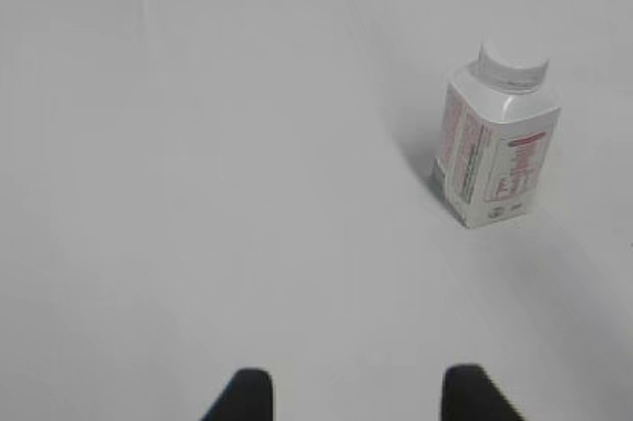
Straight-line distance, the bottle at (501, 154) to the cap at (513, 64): 2.0 inches.
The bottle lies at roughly 16.1 inches from the camera.
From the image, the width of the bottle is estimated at 2.4 inches.
